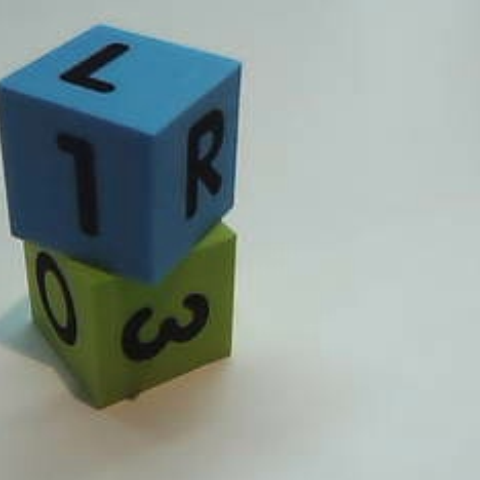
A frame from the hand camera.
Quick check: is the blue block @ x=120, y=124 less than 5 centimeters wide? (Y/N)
N

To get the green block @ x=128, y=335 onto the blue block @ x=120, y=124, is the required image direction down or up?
up

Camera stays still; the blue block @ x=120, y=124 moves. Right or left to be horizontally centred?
right

